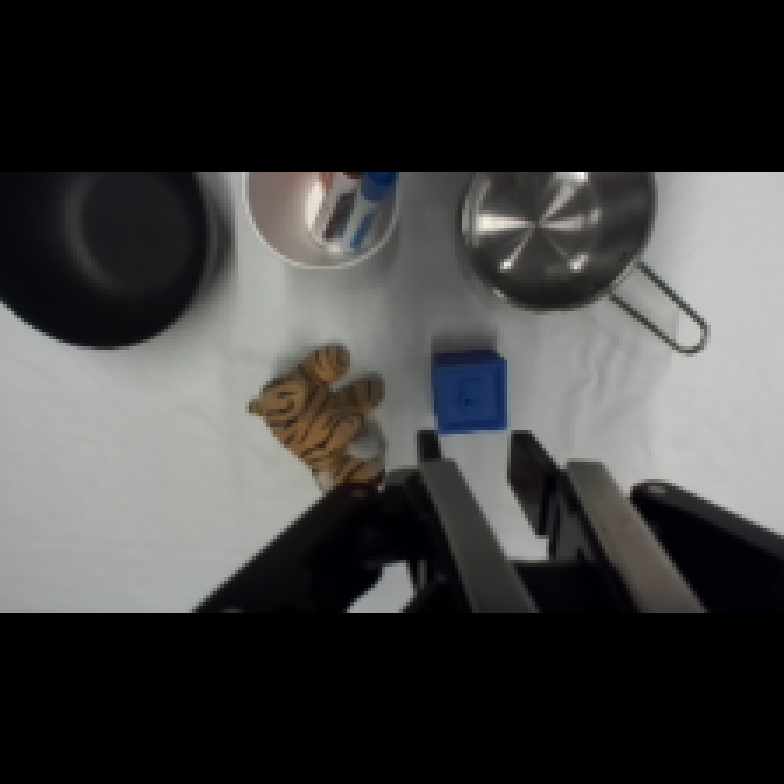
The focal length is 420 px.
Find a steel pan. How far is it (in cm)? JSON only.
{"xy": [558, 232], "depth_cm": 34.8}
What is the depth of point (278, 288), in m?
0.37
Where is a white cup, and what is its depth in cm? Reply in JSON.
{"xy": [320, 215], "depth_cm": 31.4}
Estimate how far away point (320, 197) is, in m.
0.34
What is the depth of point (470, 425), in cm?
33.7
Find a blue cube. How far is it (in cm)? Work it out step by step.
Location: (470, 386)
Edges: (435, 392), (505, 392)
Size in the image = 505 - 435 = 70 px
Physical size ≈ 5.5 cm
Distance = focal length × physical size / size in the image = 420 × 5.5 / 70 = 33.0 cm
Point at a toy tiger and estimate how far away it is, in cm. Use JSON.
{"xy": [323, 418], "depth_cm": 33.5}
